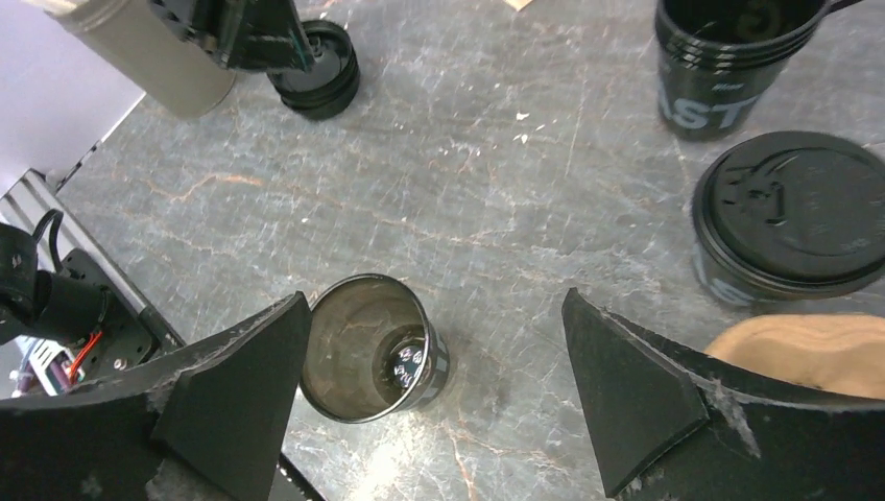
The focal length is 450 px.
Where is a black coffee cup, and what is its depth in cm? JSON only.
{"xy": [788, 204], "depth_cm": 21.9}
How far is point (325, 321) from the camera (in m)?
0.291
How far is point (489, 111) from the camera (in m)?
0.423
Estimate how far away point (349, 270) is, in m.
0.404
